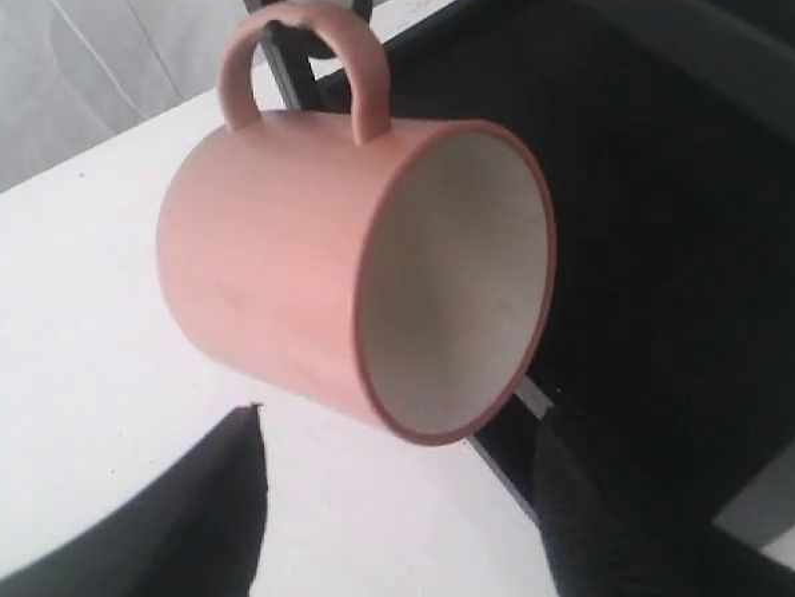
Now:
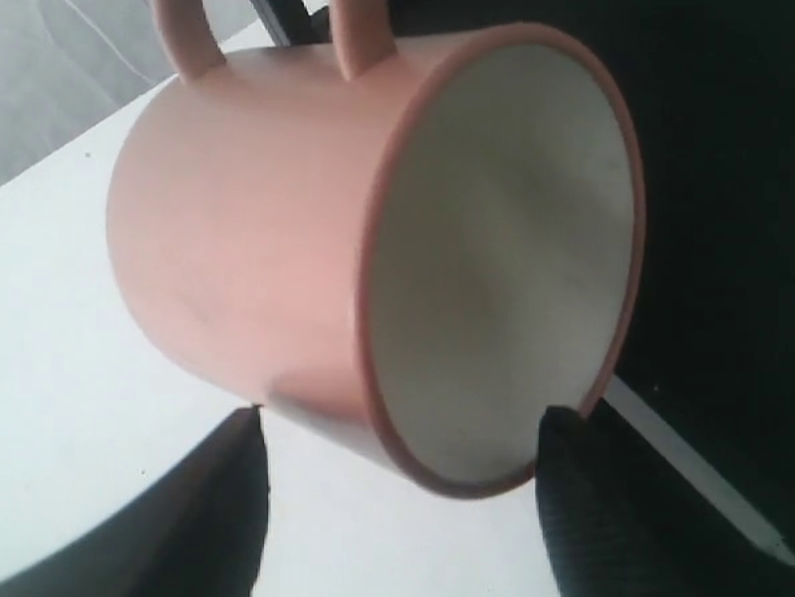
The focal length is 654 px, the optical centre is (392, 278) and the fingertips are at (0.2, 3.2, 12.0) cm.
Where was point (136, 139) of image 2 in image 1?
[190, 169]
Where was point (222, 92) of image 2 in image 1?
[259, 143]
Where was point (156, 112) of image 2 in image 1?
[207, 151]
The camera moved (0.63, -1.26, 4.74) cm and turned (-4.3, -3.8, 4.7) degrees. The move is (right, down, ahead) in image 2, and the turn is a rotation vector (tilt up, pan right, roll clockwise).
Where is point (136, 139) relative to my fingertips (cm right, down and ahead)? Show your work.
Match in image 1: (190, 169)
Lens distortion: small
Without the rotation = (190, 169) rotated by (4.3, 3.8, -4.7) degrees = (224, 136)
Parallax in x = 224 - 136 = 88 px
Pixels from centre = 224 - 392 = -168 px
Depth = (focal length * move right - pixels from centre * move ahead) / parallax = (654 * 0.63 - (-168) * 4.74) / 88 = (412.02 - (-796.32)) / 88 = 1208.34 / 88 = 13.7 cm
Right of the camera = (x - centre x) * depth / focal length = (136 - 392) * 13.7 / 654 = -5.4 cm
Down from the camera = (y - centre y) * depth / focal length = (139 - 278) * 13.7 / 654 = -2.9 cm
Offset = (right, down, depth) - fingertips = (-5.4, -2.9, 13.7) - (0.2, 3.2, 12.0) = (-5.6, -6.1, 1.7) cm
If I closed now, would that point be between the fingertips? no
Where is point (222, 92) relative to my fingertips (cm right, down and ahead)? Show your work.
Match in image 1: (259, 143)
Lens distortion: small
Without the rotation = (259, 143) rotated by (4.3, 3.8, -4.7) degrees = (289, 103)
Parallax in x = 289 - 222 = 67 px
Pixels from centre = 289 - 392 = -103 px
Depth = (focal length * move right - pixels from centre * move ahead) / parallax = (654 * 0.63 - (-103) * 4.74) / 67 = (412.02 - (-488.22)) / 67 = 900.24 / 67 = 13.4 cm
Right of the camera = (x - centre x) * depth / focal length = (222 - 392) * 13.4 / 654 = -3.5 cm
Down from the camera = (y - centre y) * depth / focal length = (92 - 278) * 13.4 / 654 = -3.8 cm
Offset = (right, down, depth) - fingertips = (-3.5, -3.8, 13.4) - (0.2, 3.2, 12.0) = (-3.7, -7.0, 1.4) cm
If I closed now, would that point be between the fingertips? no
